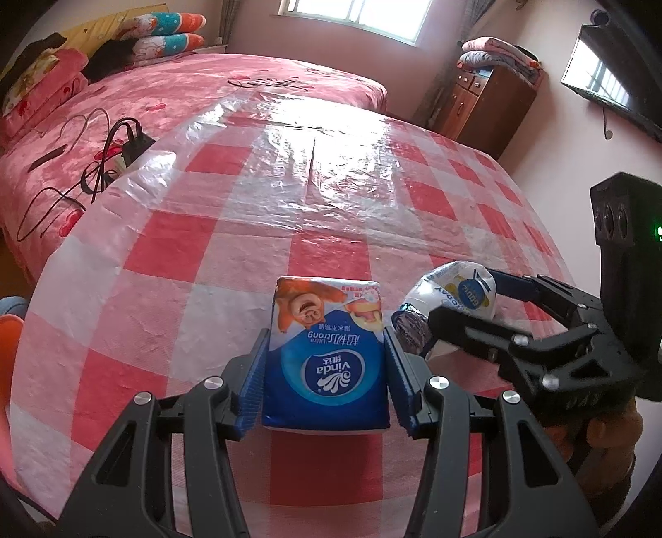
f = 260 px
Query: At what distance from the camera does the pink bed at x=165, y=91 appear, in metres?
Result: 0.573
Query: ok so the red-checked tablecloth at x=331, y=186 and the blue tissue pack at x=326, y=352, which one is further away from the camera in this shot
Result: red-checked tablecloth
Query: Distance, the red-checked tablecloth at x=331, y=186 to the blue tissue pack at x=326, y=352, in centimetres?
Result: 16.0
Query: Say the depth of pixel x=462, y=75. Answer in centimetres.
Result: 128.5
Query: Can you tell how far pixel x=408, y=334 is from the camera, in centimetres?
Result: 13.5
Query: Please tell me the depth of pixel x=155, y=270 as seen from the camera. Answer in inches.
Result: 5.2
